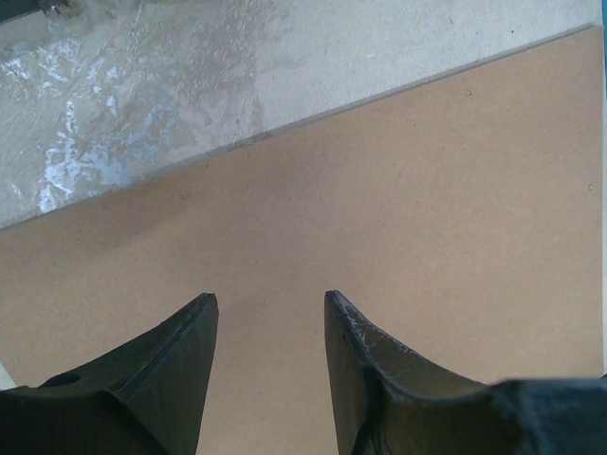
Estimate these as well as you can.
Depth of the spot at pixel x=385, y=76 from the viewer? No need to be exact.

23 cm, roughly.

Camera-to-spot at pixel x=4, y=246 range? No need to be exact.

The spot at pixel x=4, y=246 sits about 18 cm away.

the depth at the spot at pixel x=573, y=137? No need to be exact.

Estimated at 29 cm.

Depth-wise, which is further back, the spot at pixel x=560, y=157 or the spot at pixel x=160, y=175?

Looks like the spot at pixel x=560, y=157.

